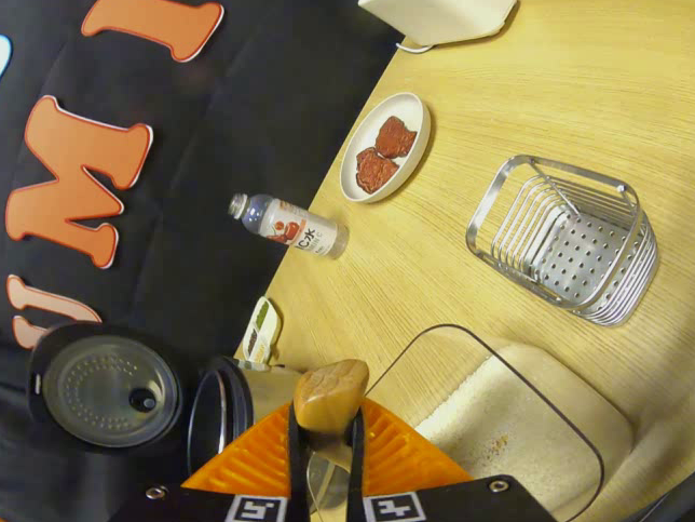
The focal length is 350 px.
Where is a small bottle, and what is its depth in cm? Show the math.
Location: (289, 227)
Edges: (232, 202), (344, 247)
Apparent size = sqrt((344 - 232)**2 + (247 - 202)**2) = 121 px
Real size ~ 19.0 cm
Distance from the camera = focal length * real size / apparent size = 350 * 19.0 / 121 = 55.0 cm
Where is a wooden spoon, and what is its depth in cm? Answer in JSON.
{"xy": [328, 392], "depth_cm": 10.1}
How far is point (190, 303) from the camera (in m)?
0.826
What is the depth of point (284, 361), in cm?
63.9
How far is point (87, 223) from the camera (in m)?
0.639
